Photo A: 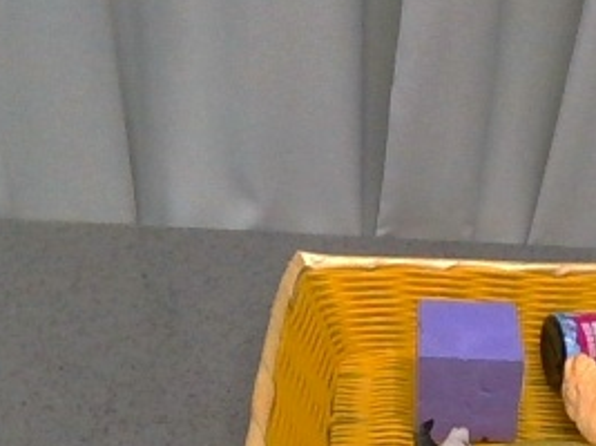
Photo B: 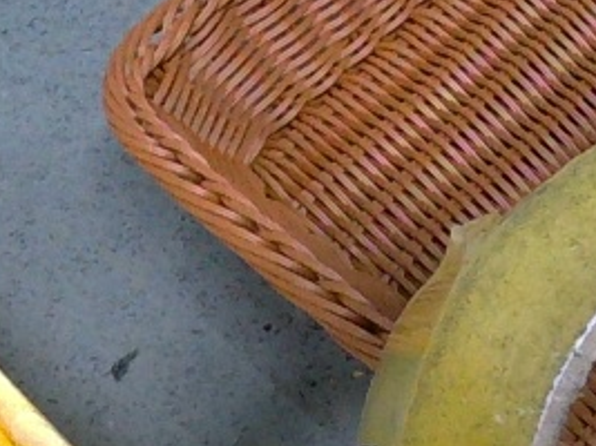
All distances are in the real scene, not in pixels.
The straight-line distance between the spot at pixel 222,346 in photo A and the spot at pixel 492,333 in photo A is 19.2 centimetres.
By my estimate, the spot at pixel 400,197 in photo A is 70.6 centimetres from the camera.
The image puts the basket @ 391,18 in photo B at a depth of 35.7 centimetres.
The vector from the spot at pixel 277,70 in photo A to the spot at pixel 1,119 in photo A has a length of 21.8 centimetres.
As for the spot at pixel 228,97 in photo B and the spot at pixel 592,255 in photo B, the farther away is the spot at pixel 228,97 in photo B.
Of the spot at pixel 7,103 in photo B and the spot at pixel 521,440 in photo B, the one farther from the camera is the spot at pixel 7,103 in photo B.
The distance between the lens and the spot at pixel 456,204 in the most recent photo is 31.8 centimetres.
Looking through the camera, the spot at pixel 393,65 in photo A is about 66.1 centimetres away.
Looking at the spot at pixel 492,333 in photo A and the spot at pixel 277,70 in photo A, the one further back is the spot at pixel 277,70 in photo A.
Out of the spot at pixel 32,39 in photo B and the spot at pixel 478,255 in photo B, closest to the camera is the spot at pixel 478,255 in photo B.
